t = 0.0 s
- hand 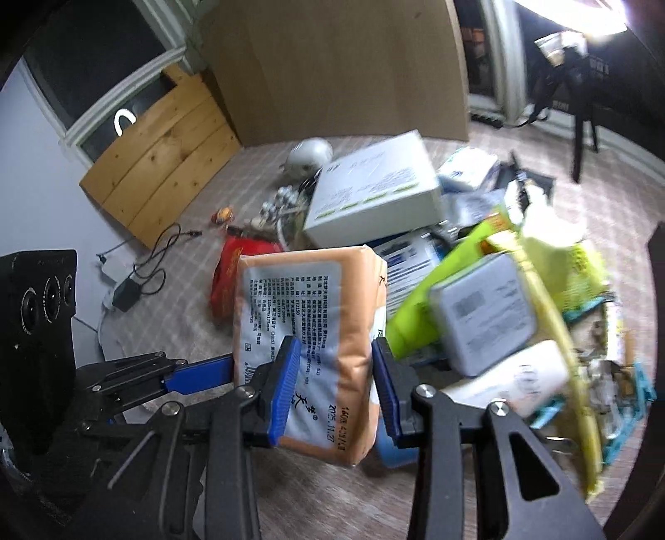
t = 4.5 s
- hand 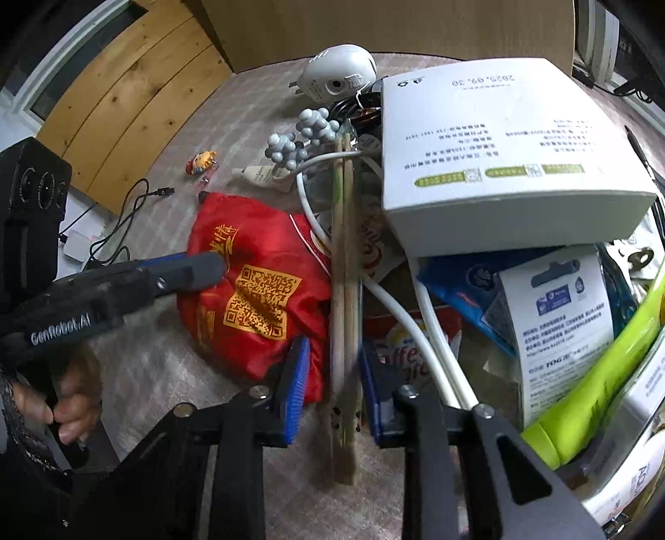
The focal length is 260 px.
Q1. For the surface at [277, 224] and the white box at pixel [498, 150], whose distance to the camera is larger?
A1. surface at [277, 224]

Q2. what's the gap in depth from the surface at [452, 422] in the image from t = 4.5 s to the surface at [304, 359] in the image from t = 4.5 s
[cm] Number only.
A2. 3.5

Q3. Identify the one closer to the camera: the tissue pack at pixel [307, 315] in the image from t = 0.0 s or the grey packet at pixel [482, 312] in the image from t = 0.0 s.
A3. tissue pack

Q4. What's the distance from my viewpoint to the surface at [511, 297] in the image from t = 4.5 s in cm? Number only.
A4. 8.7

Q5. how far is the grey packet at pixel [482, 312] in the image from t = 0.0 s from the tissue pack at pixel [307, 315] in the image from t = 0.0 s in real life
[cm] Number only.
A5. 11.1

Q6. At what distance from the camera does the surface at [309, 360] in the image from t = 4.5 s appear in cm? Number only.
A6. 11.3

